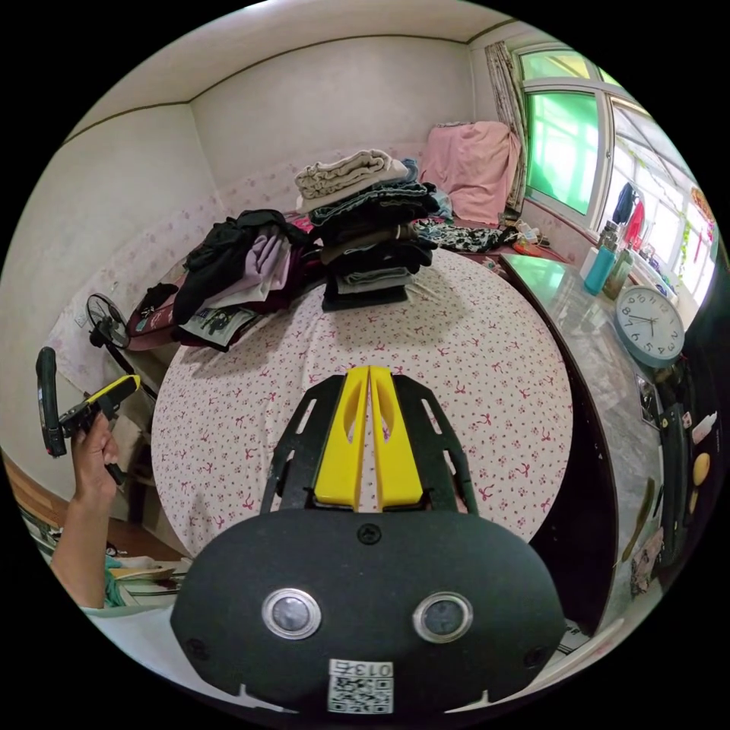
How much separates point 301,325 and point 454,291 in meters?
0.46

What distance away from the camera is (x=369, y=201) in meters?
0.36

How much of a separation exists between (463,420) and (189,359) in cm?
82.5

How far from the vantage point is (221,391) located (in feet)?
1.57

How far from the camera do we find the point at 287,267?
569mm

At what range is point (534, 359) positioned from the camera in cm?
40.9

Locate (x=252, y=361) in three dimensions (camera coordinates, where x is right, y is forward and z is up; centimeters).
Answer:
(-30.2, 52.2, 2.2)

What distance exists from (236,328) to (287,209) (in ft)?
7.50

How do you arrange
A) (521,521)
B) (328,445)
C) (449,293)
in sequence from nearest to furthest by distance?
(328,445) < (521,521) < (449,293)

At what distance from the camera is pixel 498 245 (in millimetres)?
846

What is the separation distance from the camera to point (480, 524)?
4.4 cm

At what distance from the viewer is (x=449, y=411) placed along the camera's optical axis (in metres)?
0.38

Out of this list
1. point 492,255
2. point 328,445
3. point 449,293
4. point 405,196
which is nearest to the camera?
point 328,445

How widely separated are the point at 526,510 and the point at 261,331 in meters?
0.76

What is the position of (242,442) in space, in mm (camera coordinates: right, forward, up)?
(-261, 390, -154)

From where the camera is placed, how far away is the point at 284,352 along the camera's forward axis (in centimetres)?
52.5

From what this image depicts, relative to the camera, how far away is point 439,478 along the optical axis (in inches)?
2.48

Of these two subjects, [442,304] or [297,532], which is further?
[442,304]

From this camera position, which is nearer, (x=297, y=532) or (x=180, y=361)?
(x=297, y=532)

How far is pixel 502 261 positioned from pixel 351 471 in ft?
2.95

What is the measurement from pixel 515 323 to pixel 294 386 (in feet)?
1.91

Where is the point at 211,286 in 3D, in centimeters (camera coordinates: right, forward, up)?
(-38.4, 42.5, 20.8)
